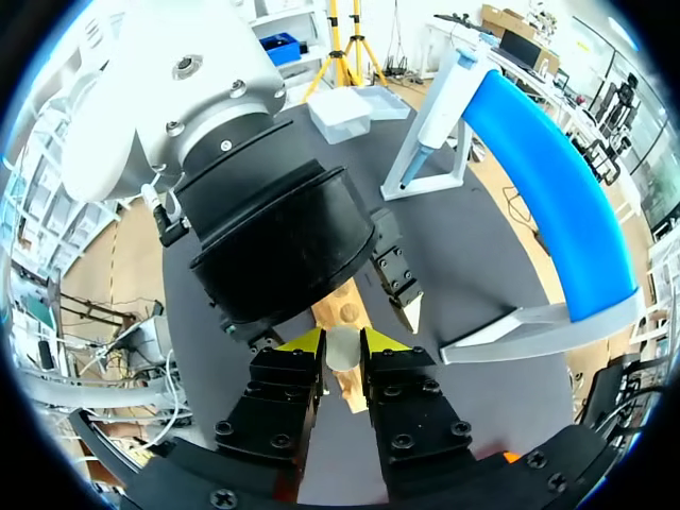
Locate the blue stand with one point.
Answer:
(531, 159)

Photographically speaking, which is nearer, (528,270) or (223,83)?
(223,83)

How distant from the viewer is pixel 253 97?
0.287 ft

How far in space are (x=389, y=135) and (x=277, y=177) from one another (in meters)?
0.432

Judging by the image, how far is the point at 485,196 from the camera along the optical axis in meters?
0.370

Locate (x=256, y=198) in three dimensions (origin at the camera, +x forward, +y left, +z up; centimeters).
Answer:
(9.2, 3.9, 2.2)

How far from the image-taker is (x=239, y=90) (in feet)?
0.255

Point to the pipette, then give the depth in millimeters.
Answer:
[430, 143], 210 millimeters

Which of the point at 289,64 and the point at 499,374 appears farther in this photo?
the point at 289,64

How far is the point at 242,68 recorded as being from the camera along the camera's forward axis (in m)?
0.070

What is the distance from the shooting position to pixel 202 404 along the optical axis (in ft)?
0.856

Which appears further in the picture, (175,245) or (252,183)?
(175,245)

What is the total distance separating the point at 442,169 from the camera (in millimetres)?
401

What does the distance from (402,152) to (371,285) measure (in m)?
0.199

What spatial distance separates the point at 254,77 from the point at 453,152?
1.514ft

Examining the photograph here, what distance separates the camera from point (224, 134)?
0.086m

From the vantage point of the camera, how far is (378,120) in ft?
1.533

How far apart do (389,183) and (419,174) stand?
93 millimetres

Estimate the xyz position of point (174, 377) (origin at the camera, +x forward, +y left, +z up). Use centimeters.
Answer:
(78.8, 90.7, -69.7)
